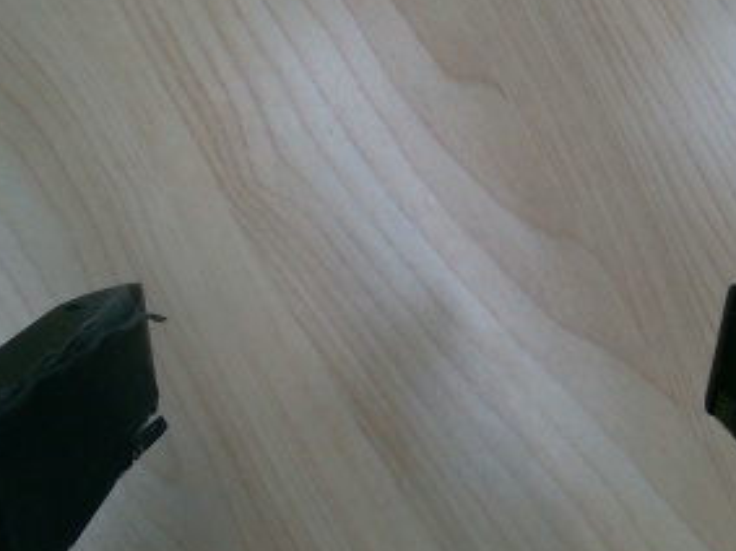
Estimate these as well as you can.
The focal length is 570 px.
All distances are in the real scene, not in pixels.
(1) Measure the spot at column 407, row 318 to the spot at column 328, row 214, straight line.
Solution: 36 mm
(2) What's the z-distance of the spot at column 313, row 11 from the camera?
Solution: 157 mm
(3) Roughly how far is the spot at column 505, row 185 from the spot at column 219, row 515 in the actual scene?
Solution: 120 mm
